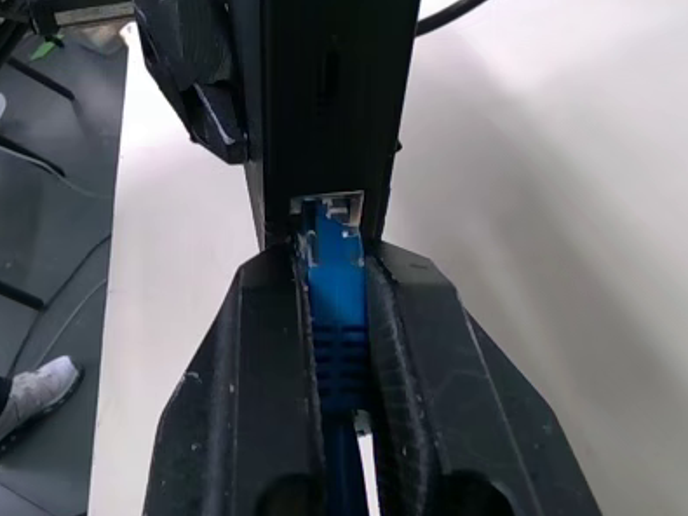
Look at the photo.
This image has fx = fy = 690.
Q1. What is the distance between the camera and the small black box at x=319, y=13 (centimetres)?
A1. 7.6 centimetres

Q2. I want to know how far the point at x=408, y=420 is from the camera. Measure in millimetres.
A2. 65 millimetres

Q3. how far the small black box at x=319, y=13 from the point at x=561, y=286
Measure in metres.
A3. 0.198 metres

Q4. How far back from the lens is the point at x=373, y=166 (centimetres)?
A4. 9.5 centimetres

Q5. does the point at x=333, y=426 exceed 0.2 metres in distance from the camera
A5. No

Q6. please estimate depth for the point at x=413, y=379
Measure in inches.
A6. 2.6 inches

